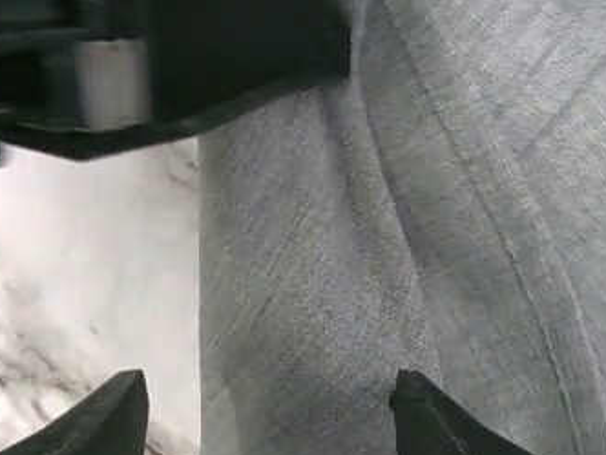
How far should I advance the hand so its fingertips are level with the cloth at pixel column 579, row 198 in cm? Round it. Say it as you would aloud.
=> four centimetres
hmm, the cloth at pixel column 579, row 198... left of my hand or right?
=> right
